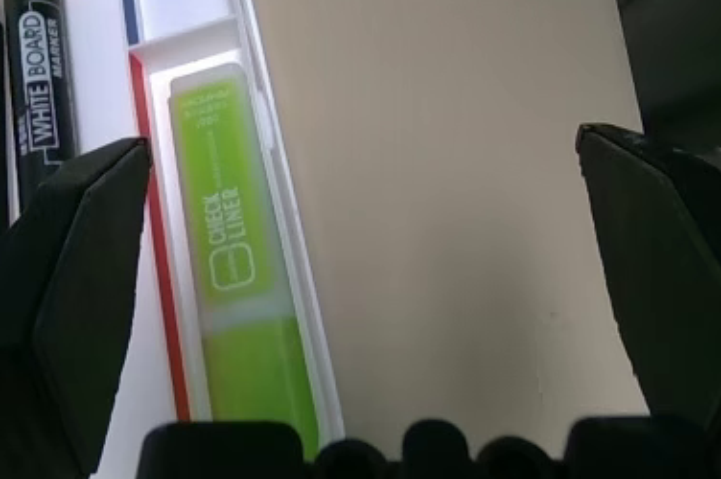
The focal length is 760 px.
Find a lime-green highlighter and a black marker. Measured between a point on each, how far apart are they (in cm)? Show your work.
Lime-green highlighter: pixel (236, 269), depth ≈ 20.2 cm
Black marker: pixel (39, 96), depth ≈ 23.1 cm
Difference in the image plane ≈ 7.9 cm
Depth difference = 23.1 − 20.2 = 2.9 cm
Straight-line distance = √(difference in the image plane² + depth difference²) = √(7.9² + 2.9²) = 8.4 cm
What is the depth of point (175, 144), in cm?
22.6
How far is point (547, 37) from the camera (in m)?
0.23
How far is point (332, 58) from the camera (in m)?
0.24
